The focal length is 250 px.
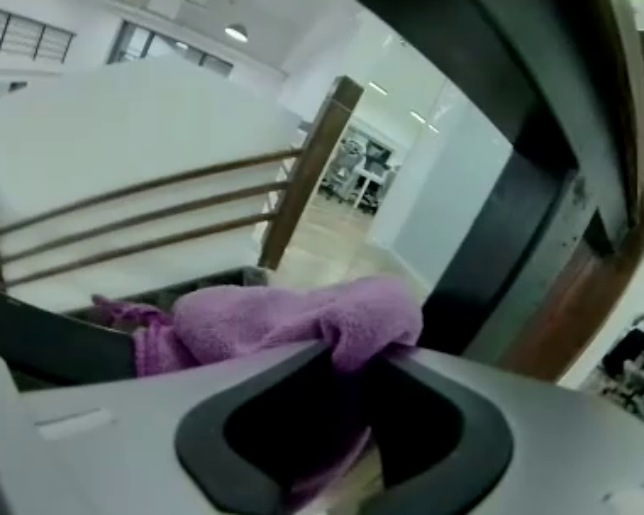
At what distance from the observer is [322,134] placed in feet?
4.146

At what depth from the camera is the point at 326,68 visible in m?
2.304

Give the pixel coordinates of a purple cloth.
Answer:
[295, 319]

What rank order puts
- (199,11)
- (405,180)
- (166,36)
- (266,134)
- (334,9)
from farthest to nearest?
(166,36) → (199,11) → (405,180) → (334,9) → (266,134)

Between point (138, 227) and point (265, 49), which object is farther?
point (265, 49)

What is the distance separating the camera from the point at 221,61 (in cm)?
510.5

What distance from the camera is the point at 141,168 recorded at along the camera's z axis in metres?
1.188

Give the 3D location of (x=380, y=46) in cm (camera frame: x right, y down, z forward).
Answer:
(51.6, -198.9, 186.6)

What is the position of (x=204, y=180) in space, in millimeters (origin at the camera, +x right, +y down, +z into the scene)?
(-654, -404, 1307)

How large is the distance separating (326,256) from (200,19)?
6044mm

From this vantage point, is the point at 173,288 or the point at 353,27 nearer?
the point at 173,288

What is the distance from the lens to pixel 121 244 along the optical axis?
1342mm

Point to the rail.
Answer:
[497, 11]

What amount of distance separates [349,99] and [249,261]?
3.738ft

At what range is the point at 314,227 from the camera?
9.145 feet

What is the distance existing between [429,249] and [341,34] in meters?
2.656

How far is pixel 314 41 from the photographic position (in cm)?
282.2

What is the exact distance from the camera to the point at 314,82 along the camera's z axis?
256.6 centimetres

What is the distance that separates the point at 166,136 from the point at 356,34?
1902 mm

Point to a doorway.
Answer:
(643, 348)
